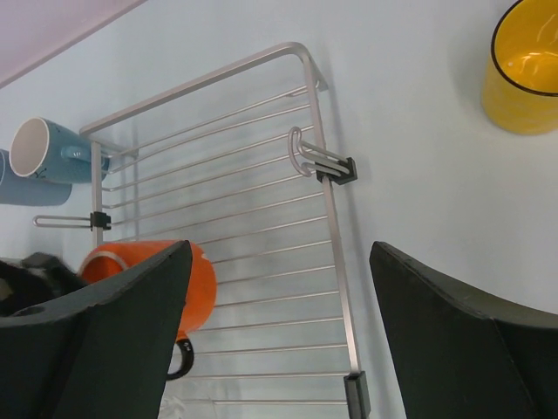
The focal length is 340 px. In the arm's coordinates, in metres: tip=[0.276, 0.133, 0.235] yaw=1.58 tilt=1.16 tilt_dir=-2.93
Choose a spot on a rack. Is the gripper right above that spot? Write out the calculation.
Rack: pixel (262, 220)
Spot straight below the gripper: (377, 271)
Gap right in the image ≈ -0.126 m
Gap up in the image ≈ 0.062 m
Image right, in the arm's axes = (cos(yaw), sin(yaw)) = (cos(1.58), sin(1.58)) = (-0.009, 1.000)
Image up, in the arm's axes = (-sin(yaw), cos(yaw)) = (-1.000, -0.009)
Move = gap right × image right + gap up × image up = -0.126 × (-0.009, 1.000) + 0.062 × (-1.000, -0.009) = (-0.061, -0.127) m
Goal = tip + move = (0.276, 0.133) + (-0.061, -0.127) = (0.215, 0.006) m
Distance to move = √((-0.061)² + (-0.127)²) = 0.141 m
Lined up (within 0.02 m)? 0.141 ≥ 0.02, so no
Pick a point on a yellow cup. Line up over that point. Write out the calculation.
Yellow cup: pixel (520, 91)
Spot straight below the gripper: (377, 271)
Gap right in the image ≈ 0.126 m
Gap up in the image ≈ 0.121 m
Image right, in the arm's axes = (cos(yaw), sin(yaw)) = (cos(1.58), sin(1.58)) = (-0.009, 1.000)
Image up, in the arm's axes = (-sin(yaw), cos(yaw)) = (-1.000, -0.009)
Move = gap right × image right + gap up × image up = 0.126 × (-0.009, 1.000) + 0.121 × (-1.000, -0.009) = (-0.122, 0.125) m
Goal = tip + move = (0.276, 0.133) + (-0.122, 0.125) = (0.154, 0.258) m
Distance to move = √((-0.122)² + 0.125²) = 0.175 m
Lined up already (within 0.02 m)? 0.175 ≥ 0.02, so no
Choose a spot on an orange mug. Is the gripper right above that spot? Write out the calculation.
Orange mug: pixel (109, 259)
Spot straight below the gripper: (377, 271)
Gap right in the image ≈ -0.168 m
Gap up in the image ≈ 0.007 m
Image right, in the arm's axes = (cos(yaw), sin(yaw)) = (cos(1.58), sin(1.58)) = (-0.009, 1.000)
Image up, in the arm's axes = (-sin(yaw), cos(yaw)) = (-1.000, -0.009)
Move = gap right × image right + gap up × image up = -0.168 × (-0.009, 1.000) + 0.007 × (-1.000, -0.009) = (-0.005, -0.168) m
Goal = tip + move = (0.276, 0.133) + (-0.005, -0.168) = (0.271, -0.035) m
Distance to move = √((-0.005)² + (-0.168)²) = 0.168 m
Lined up (within 0.02 m)? 0.168 ≥ 0.02, so no
